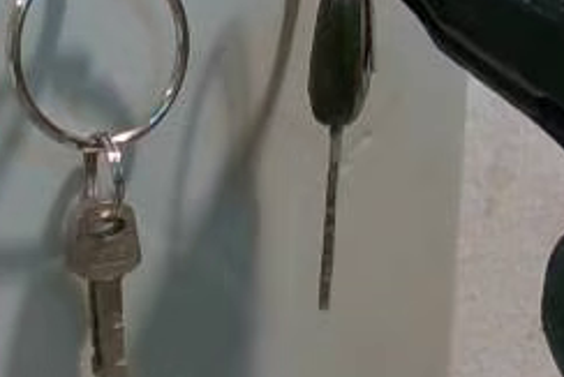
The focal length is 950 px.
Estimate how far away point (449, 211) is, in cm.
27.7
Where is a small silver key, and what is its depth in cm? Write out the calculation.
Location: (102, 253)
Edge pixels: (92, 362), (108, 203)
Size in pixels = √((108 − 92)² + (362 − 203)²) = 160 px
Actual size ≈ 3.6 cm
Depth = focal length × actual size / size in pixels = 950 × 3.6 / 160 = 21.4 cm
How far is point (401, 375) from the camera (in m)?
0.28
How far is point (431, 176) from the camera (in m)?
0.27
